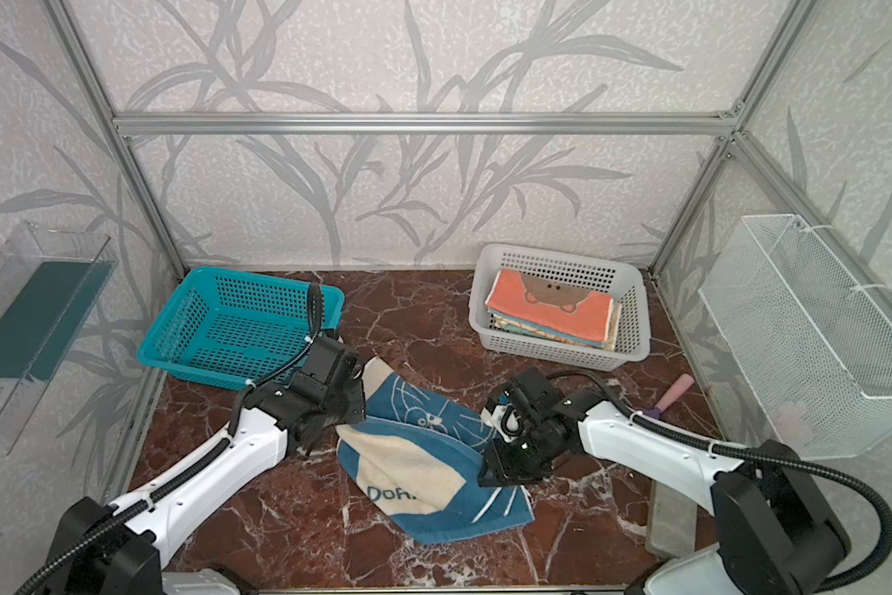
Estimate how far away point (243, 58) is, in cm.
89.4
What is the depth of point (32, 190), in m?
0.79
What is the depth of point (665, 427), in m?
0.55
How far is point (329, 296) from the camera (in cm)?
107.7
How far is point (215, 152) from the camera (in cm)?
104.1
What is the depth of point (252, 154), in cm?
104.7
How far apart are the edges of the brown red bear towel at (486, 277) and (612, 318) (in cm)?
27.9
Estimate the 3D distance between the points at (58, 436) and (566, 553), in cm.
88.2
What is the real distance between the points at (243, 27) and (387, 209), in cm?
45.8
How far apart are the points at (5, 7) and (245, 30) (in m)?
0.34
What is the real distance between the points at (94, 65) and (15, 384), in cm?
60.8
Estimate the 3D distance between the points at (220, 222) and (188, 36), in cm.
41.3
